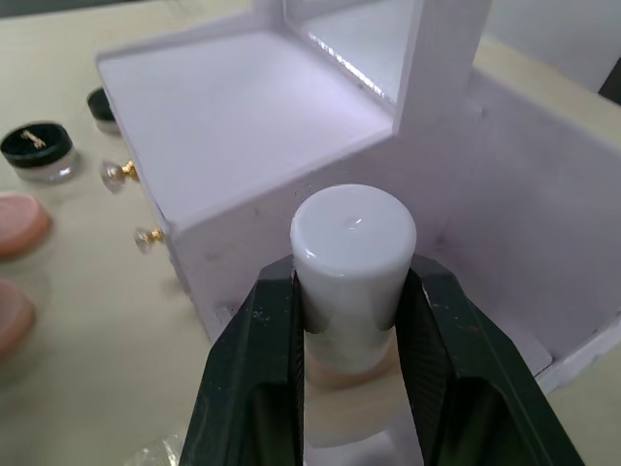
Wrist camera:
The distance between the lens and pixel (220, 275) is 17.4 cm.
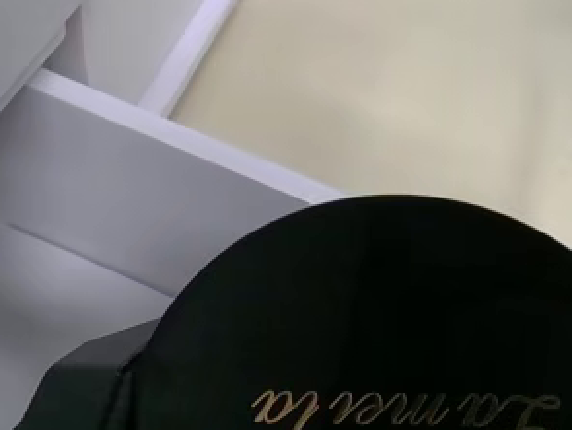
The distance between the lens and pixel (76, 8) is 13.4 cm.
